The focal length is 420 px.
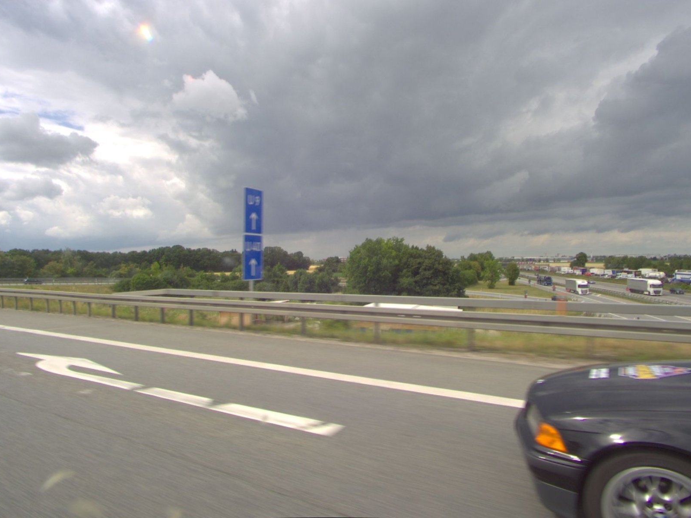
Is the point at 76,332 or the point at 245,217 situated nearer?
the point at 76,332

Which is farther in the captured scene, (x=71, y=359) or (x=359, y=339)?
(x=359, y=339)

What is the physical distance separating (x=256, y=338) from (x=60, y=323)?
21.1ft

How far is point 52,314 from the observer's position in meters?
14.2

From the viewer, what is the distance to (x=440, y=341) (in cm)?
925

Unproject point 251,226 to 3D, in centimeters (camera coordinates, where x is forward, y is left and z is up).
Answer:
(1194, 268, 90)

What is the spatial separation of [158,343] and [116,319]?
594cm

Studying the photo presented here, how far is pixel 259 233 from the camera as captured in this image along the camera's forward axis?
12258 millimetres

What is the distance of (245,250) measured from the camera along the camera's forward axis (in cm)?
1179

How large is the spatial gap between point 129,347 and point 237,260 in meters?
4.22

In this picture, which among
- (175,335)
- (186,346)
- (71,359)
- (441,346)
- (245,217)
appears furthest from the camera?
(245,217)

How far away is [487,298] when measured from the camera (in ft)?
26.5

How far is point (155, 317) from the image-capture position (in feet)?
45.5

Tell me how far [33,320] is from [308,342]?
917 cm

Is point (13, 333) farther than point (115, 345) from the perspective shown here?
Yes

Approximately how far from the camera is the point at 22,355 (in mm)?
7143

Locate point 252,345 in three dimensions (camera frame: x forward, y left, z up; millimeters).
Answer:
(8299, 1847, -1649)

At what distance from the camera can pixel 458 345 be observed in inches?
351

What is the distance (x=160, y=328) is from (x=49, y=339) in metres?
2.41

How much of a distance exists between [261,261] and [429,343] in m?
5.59

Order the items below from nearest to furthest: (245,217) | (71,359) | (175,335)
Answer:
(71,359), (175,335), (245,217)

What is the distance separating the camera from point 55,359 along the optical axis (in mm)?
6832

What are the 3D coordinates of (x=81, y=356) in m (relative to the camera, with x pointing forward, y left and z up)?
(7.05, 4.52, -1.60)
